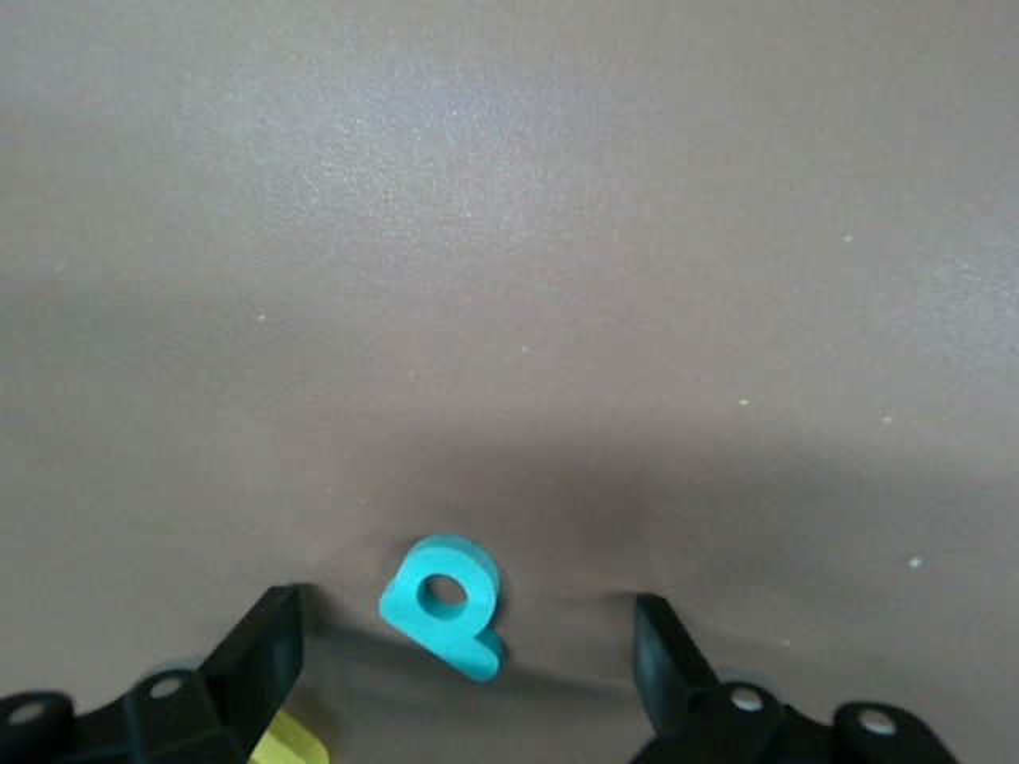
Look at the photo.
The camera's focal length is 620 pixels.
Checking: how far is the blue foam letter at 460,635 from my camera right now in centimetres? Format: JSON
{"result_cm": 14.1}

